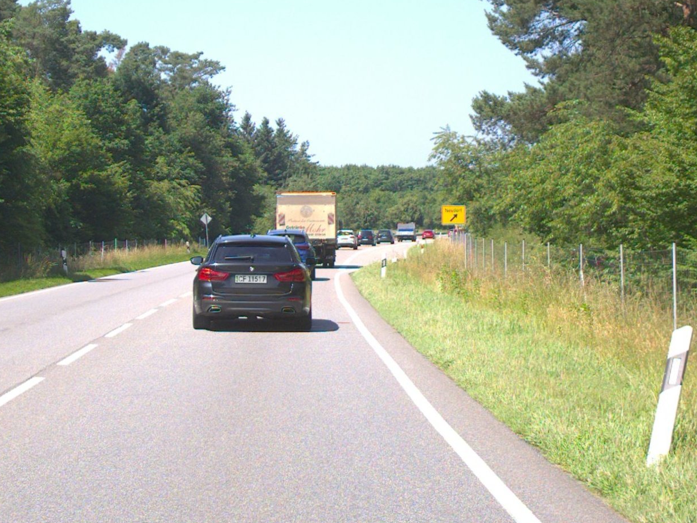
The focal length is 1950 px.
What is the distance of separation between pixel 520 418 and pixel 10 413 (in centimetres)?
421

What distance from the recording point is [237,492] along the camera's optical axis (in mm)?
11394

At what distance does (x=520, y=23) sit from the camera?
6406 cm

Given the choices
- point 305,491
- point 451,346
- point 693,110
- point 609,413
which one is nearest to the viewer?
point 305,491

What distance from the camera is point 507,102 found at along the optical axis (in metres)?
59.7

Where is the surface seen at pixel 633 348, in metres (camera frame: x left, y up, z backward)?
(-3.22, -0.98, -22.22)

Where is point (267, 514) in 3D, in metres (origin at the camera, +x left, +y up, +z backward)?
(0.44, -1.35, -10.51)

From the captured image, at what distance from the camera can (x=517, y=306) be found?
34.4 meters

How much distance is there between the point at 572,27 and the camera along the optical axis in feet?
206

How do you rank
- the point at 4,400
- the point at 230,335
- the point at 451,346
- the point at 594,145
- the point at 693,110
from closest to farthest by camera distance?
the point at 4,400, the point at 451,346, the point at 230,335, the point at 693,110, the point at 594,145

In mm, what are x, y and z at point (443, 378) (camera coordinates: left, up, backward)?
(-983, -1202, -20267)

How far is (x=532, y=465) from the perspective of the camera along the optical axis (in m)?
12.8

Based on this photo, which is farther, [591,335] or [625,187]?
[625,187]

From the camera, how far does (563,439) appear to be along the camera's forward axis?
45.5 ft

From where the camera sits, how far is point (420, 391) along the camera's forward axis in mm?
18586

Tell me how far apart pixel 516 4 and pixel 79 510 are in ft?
198

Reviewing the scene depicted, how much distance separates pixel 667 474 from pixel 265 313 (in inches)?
707

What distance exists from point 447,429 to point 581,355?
846 centimetres

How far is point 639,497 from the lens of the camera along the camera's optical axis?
10873 millimetres

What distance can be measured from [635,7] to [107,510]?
148 ft

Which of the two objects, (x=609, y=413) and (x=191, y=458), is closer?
(x=191, y=458)

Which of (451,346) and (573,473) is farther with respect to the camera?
(451,346)

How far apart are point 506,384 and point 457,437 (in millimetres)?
4037
